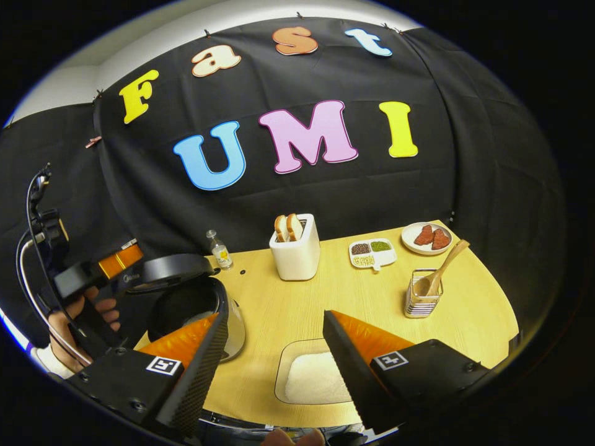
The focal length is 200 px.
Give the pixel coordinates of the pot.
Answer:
[183, 303]

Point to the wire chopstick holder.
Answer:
(422,300)

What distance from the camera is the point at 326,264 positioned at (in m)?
0.698

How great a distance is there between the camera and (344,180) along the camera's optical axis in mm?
843

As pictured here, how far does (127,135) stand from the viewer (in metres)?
0.622

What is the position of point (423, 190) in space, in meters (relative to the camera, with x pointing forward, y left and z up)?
(0.851, -0.647, 0.187)

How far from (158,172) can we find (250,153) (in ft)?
1.542

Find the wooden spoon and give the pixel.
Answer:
(440, 267)

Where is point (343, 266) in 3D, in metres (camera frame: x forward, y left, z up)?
(0.664, -0.161, -0.170)

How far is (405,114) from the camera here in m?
0.686

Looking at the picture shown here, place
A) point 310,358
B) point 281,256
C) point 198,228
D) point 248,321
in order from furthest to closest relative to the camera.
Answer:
1. point 198,228
2. point 281,256
3. point 248,321
4. point 310,358

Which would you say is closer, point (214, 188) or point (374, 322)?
point (374, 322)

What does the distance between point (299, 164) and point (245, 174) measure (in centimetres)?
23.5

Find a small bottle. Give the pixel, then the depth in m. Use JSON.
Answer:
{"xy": [219, 249], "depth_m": 0.766}

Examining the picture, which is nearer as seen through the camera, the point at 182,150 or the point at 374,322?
the point at 374,322

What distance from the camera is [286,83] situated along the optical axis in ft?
2.096

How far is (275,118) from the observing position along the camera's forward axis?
0.711 m

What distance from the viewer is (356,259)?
665mm

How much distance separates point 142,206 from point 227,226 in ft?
1.590

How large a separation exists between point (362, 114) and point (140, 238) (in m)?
1.298

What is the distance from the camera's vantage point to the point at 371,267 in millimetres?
617

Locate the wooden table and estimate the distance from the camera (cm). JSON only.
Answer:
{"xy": [357, 297], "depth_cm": 51.4}
